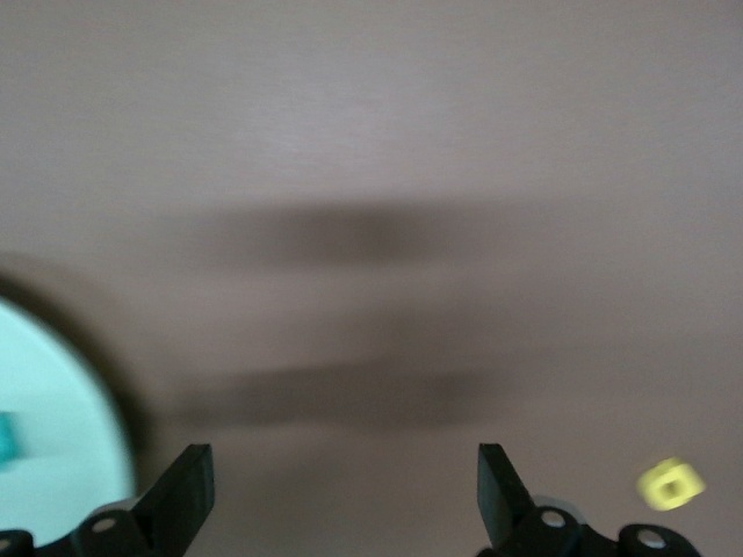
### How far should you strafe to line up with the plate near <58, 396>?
Left by 0.140m.

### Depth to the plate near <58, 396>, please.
0.211m.

